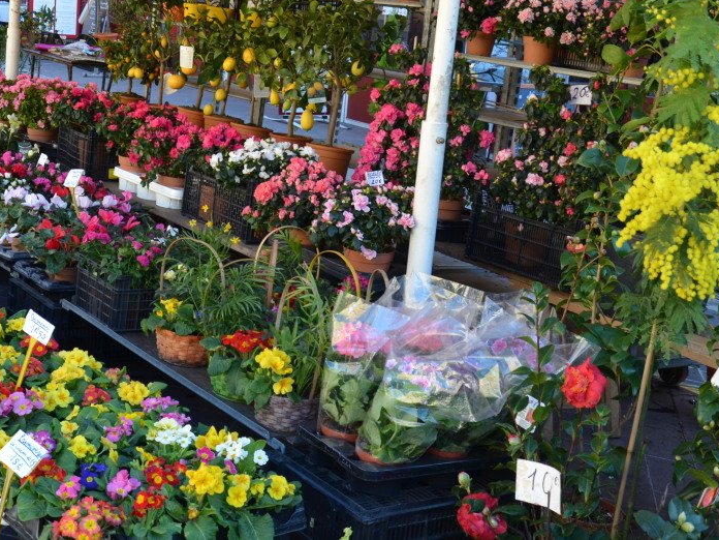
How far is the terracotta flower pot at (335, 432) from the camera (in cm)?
309.8
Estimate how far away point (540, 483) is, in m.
2.60
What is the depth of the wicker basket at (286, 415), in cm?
325.4
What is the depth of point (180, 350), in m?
3.72
